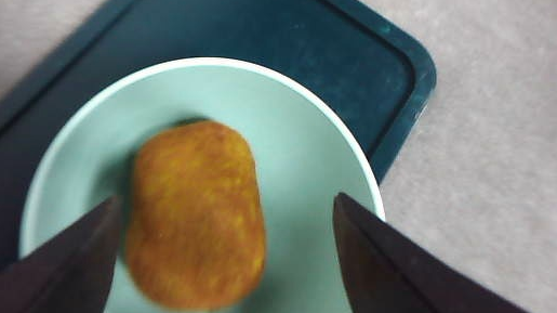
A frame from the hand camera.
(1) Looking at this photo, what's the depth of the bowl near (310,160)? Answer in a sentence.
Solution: The distance from the camera to the bowl near (310,160) comes out to 201 millimeters.
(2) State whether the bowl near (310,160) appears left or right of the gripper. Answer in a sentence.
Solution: For alignment with the bowl near (310,160), the direction of travel is right.
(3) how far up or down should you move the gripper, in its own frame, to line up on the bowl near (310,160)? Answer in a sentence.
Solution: The up/down offset of the bowl near (310,160) from the tool axis, in the gripper's own frame, is 26 millimeters down.
